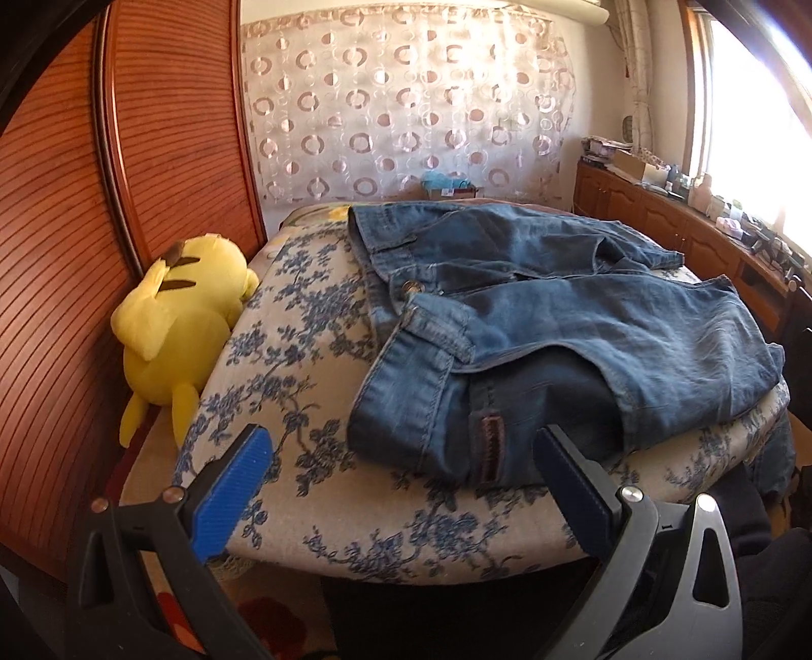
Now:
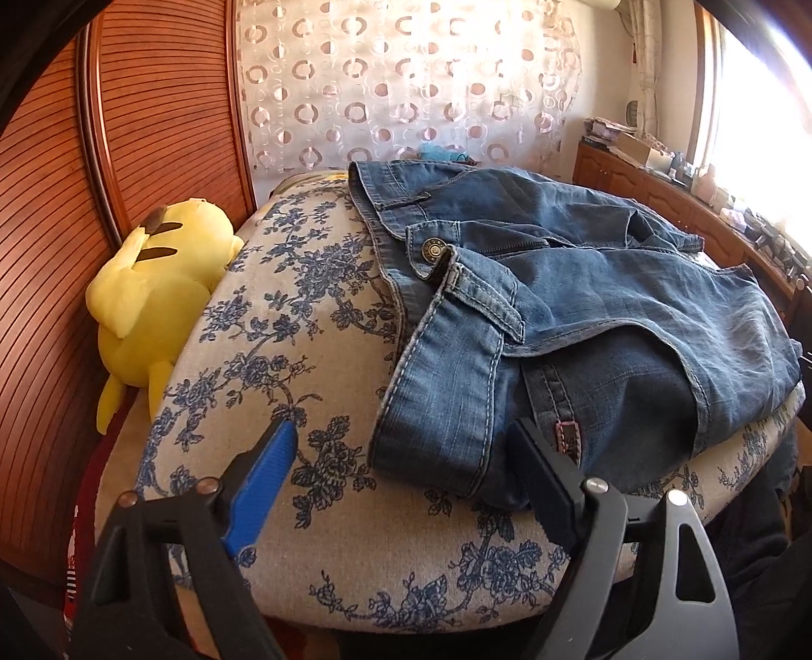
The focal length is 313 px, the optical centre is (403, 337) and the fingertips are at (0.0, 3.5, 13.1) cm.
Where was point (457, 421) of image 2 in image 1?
[405, 415]
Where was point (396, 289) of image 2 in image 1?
[375, 325]
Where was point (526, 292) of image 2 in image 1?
[476, 323]
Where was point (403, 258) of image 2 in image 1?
[387, 298]
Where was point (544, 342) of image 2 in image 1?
[486, 361]
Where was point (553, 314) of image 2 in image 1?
[509, 338]
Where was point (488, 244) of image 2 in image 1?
[459, 282]
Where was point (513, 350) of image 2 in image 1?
[460, 367]
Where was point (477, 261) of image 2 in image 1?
[429, 302]
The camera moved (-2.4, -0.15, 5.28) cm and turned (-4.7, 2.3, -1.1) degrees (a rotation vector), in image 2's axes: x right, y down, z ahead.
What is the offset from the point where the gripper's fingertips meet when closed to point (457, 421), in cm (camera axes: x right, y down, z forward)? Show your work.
In image 1: (405, 415)
Lens distortion: small
Without the rotation = (405, 415) rotated by (4.7, -2.3, 1.1) degrees = (391, 388)
Disparity in x = 391 - 457 = -66 px
Pixels from centre = 391 - 403 = -12 px
Depth = (focal length * move right - pixels from centre * move ahead) / disparity = (313 * (-2.4) - (-12) * 5.28) / (-66) = (-751.2 - (-63.36)) / (-66) = -687.84 / (-66) = 10.4 cm
Right of the camera ~ 1.9 cm
Down from the camera ~ 2.9 cm
Offset = (right, down, depth) - fingertips = (1.9, 2.9, 10.4) - (0.0, 3.5, 13.1) = (1.9, -0.6, -2.7) cm
Between the fingers? maybe
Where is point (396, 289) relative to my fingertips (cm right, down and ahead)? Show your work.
In image 1: (375, 325)
Lens distortion: small
Without the rotation = (375, 325) rotated by (4.7, -2.3, 1.1) degrees = (363, 298)
Disparity in x = 363 - 396 = -33 px
Pixels from centre = 363 - 403 = -40 px
Depth = (focal length * move right - pixels from centre * move ahead) / disparity = (313 * (-2.4) - (-40) * 5.28) / (-33) = (-751.2 - (-211.2)) / (-33) = -540 / (-33) = 16.4 cm
Right of the camera = (x - centre x) * depth / focal length = (396 - 403) * 16.4 / 313 = -0.4 cm
Down from the camera = (y - centre y) * depth / focal length = (289 - 337) * 16.4 / 313 = -2.5 cm
Offset = (right, down, depth) - fingertips = (-0.4, -2.5, 16.4) - (0.0, 3.5, 13.1) = (-0.4, -6.0, 3.3) cm
Between the fingers? no
